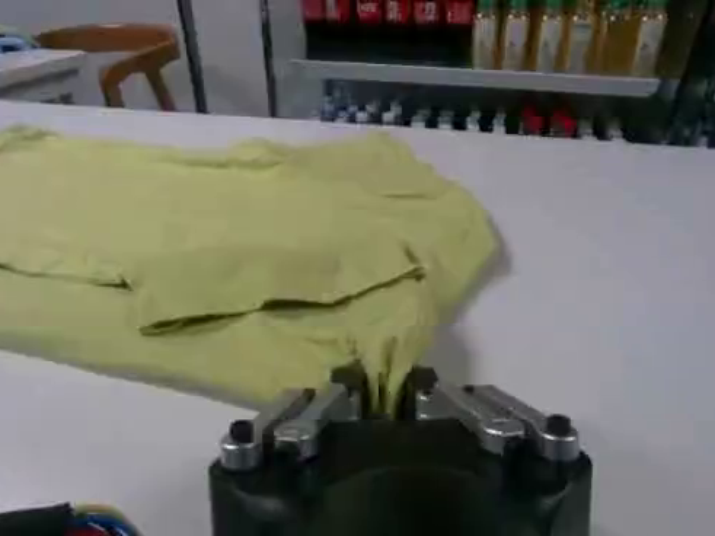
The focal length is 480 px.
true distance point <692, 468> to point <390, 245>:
20 cm
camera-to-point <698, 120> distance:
102 cm
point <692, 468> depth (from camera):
19 cm
